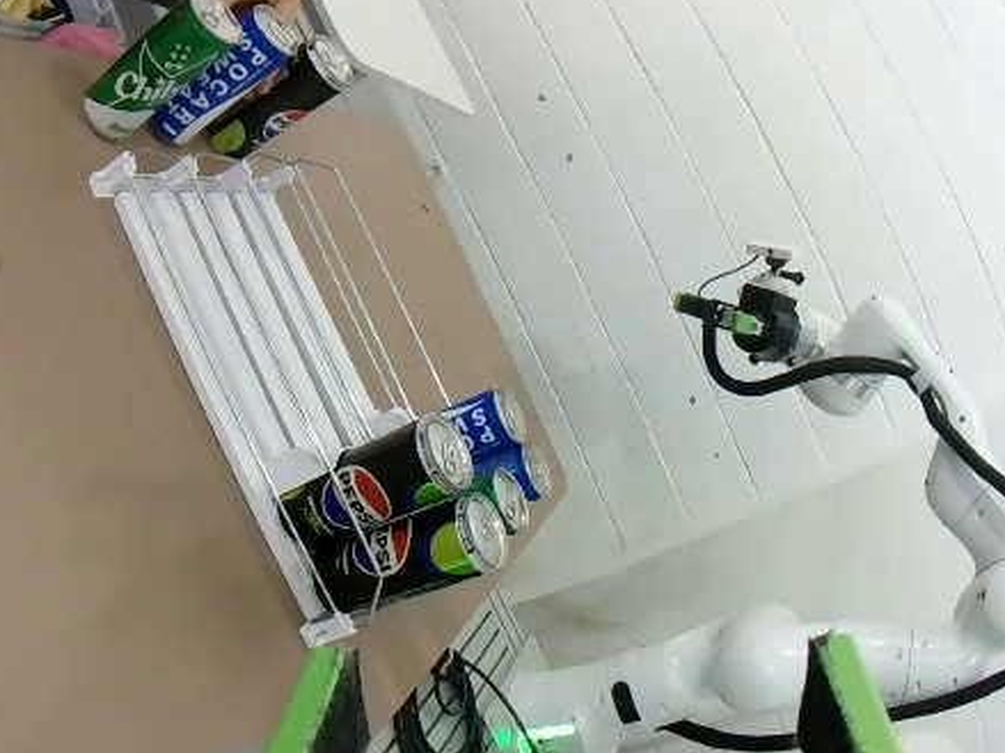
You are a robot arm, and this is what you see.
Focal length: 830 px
Turning the camera which way, right or left, would succeed in moving the rack at pixel [271, 367] toward the centre of the frame?
=> Left.
Swinging the camera left or right: which one points it more away from the rack at pixel [271, 367]?
=> Right.
